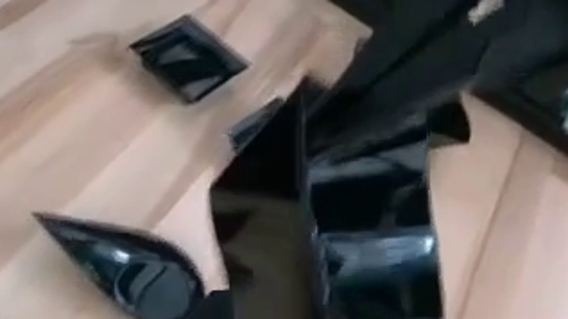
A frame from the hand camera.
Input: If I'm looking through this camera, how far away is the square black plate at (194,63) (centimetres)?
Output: 40.4
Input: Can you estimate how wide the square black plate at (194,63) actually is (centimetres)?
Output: 5.9
